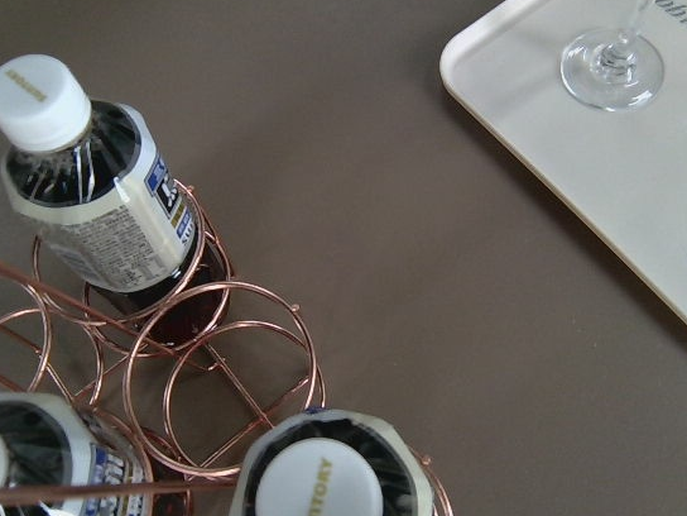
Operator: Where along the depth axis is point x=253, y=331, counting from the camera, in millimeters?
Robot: 380
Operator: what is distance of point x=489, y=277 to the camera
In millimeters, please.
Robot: 380
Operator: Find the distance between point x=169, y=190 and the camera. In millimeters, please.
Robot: 248
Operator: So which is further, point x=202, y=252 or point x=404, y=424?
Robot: point x=404, y=424
